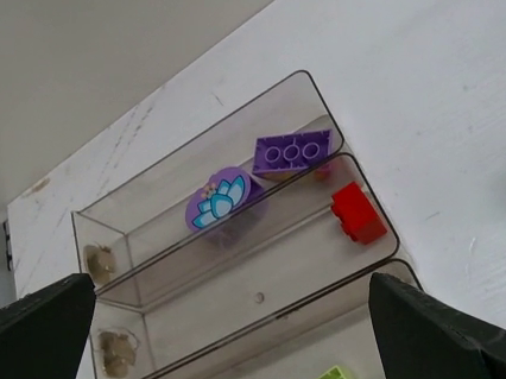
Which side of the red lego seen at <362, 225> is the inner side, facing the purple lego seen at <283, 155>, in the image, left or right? Left.
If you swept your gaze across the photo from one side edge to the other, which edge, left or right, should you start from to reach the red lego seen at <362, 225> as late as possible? Left.
